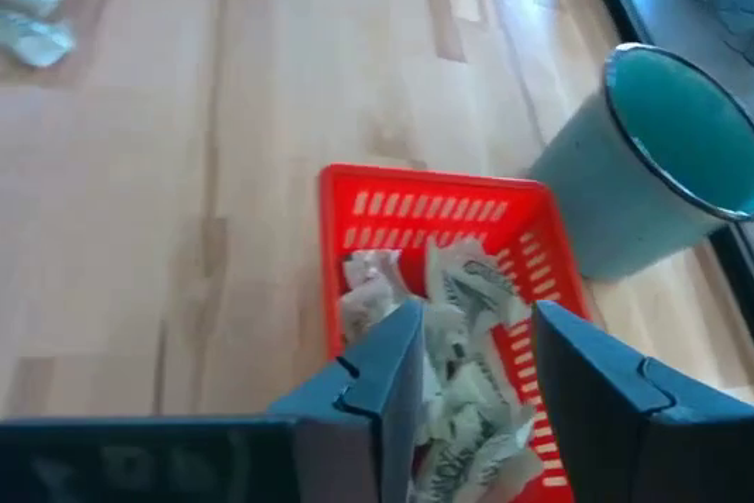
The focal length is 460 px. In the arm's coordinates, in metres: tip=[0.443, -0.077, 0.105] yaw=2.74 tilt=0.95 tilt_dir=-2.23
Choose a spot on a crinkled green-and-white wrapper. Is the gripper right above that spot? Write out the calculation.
Crinkled green-and-white wrapper: at (41, 42)
Spot straight below the gripper: (381, 417)
Offset right in the picture ≈ -0.181 m
Offset up in the picture ≈ 0.155 m
Picture right, in the arm's axes = (cos(yaw), sin(yaw)) = (cos(2.74), sin(2.74)) = (-0.920, 0.391)
Picture up, in the arm's axes = (-sin(yaw), cos(yaw)) = (-0.391, -0.920)
Move = offset right * picture right + offset up * picture up = -0.181 * (-0.920, 0.391) + 0.155 * (-0.391, -0.920) = (0.106, -0.213) m
Goal = tip + move = (0.443, -0.077) + (0.106, -0.213) = (0.549, -0.290) m
Distance to move = sqrt(0.106^2 + (-0.213)^2) = 0.238 m
Lined up (within 0.02 m)? 0.238 >= 0.02, so no
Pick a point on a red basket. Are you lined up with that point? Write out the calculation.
Red basket: at (392, 207)
Spot straight below the gripper: (381, 417)
Offset right in the picture ≈ -0.010 m (as if seen from straight overhead; perspective puts the point's pixel right of the landing spot)
Offset up in the picture ≈ 0.084 m
Picture right, in the arm's axes = (cos(yaw), sin(yaw)) = (cos(2.74), sin(2.74)) = (-0.920, 0.391)
Picture up, in the arm's axes = (-sin(yaw), cos(yaw)) = (-0.391, -0.920)
Move = offset right * picture right + offset up * picture up = -0.010 * (-0.920, 0.391) + 0.084 * (-0.391, -0.920) = (-0.024, -0.081) m
Goal = tip + move = (0.443, -0.077) + (-0.024, -0.081) = (0.419, -0.158) m
Distance to move = sqrt((-0.024)^2 + (-0.081)^2) = 0.084 m
Lined up (within 0.02 m)? 0.084 >= 0.02, so no
